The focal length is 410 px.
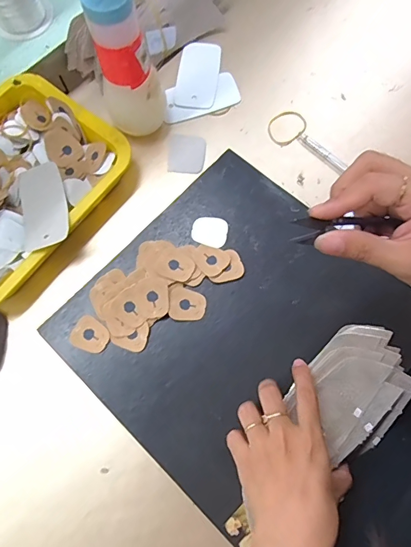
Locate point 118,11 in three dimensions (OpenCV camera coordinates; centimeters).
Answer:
(-7.7, -23.1, 36.3)

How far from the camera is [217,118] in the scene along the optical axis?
0.522 m

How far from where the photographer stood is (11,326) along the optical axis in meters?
0.461

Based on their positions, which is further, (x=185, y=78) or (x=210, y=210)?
(x=185, y=78)

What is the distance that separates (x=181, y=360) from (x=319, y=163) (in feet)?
0.943

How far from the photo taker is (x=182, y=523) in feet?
1.287

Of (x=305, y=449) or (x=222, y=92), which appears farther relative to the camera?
(x=222, y=92)

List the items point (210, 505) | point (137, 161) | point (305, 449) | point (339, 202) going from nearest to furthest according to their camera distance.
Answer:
point (339, 202)
point (305, 449)
point (210, 505)
point (137, 161)

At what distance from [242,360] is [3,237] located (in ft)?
0.954

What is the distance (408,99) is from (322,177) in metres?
0.161

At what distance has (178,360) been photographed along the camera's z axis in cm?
42.1

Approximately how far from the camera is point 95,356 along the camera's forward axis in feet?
1.392

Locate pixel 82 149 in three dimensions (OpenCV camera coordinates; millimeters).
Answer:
(-150, -152, 504)

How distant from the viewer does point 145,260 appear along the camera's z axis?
440mm

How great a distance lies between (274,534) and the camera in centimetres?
29.3

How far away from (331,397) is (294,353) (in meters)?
0.056

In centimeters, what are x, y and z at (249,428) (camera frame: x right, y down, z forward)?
(3.8, 13.4, 35.7)

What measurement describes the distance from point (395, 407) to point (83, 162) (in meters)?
0.431

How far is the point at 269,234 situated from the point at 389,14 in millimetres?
368

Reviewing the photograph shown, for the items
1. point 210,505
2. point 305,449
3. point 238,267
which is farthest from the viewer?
point 238,267

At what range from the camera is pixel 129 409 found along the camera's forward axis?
410 mm

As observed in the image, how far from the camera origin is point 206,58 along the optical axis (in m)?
0.547

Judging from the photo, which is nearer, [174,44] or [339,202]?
[339,202]
